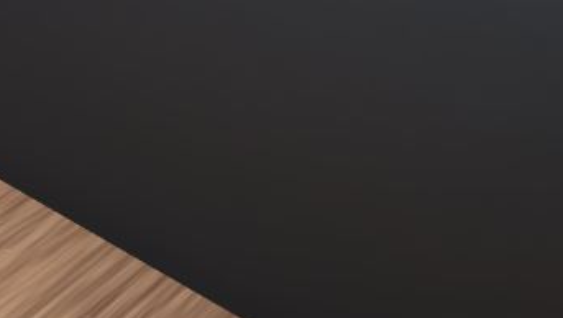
| front-most of point (485,0), point (237,145) | point (485,0) |
| farther from camera (point (289,222) vs point (465,151)) | point (289,222) |
| range to point (237,227) | 46.2 cm |
| point (496,208)-point (184,235) closer to camera | point (496,208) |
| point (237,227)–point (496,208) distance | 13.3 cm |
| dist point (237,145) to point (485,0) | 13.8 cm |
